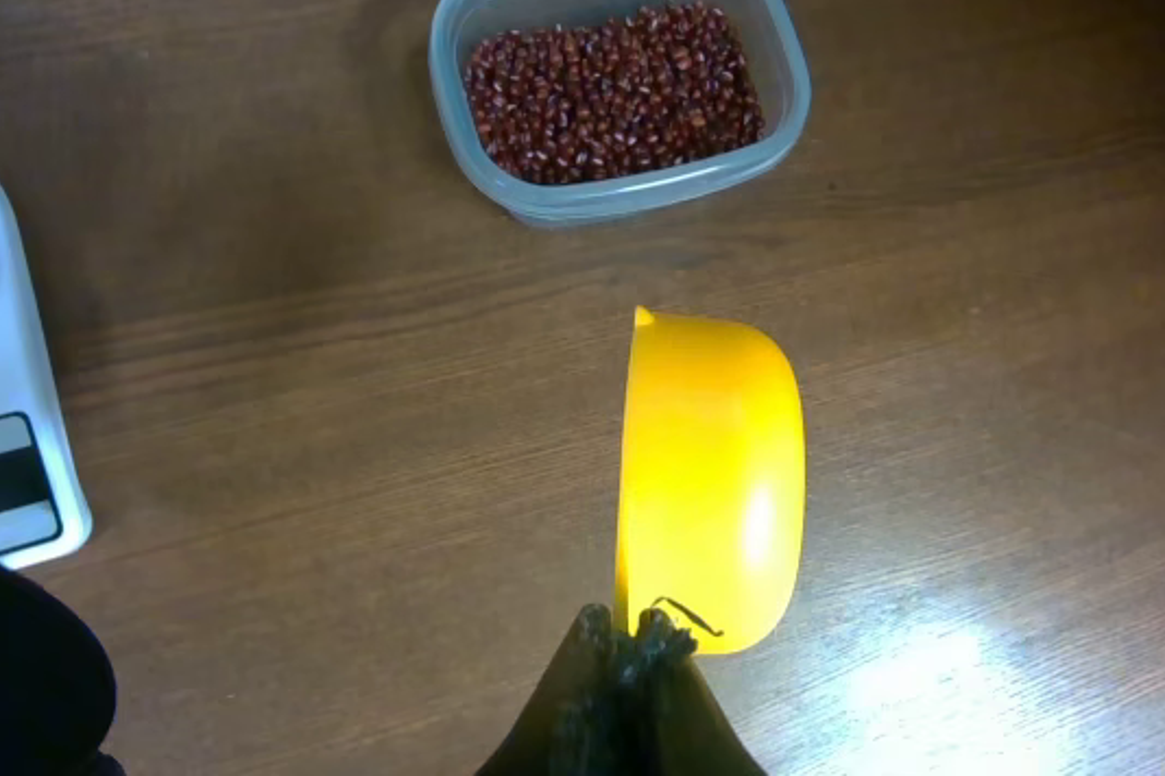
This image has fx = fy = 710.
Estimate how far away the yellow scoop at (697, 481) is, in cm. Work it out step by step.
Real span ≈ 2.6 cm
Edges: (623, 478), (804, 487)
Span in pixels = √((804 − 623)² + (487 − 478)²) = 181 px
Depth = focal length × real span / span in pixels = 710 × 2.6 / 181 = 10.2 cm
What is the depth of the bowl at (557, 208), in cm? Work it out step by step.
Real span ≈ 16.0 cm
Edges: (439, 108), (808, 108)
Span in pixels = 808 − 439 = 369 px
Depth = focal length × real span / span in pixels = 710 × 16.0 / 369 = 30.8 cm
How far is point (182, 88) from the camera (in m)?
0.348
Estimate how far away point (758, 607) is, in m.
0.099
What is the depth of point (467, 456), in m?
0.338
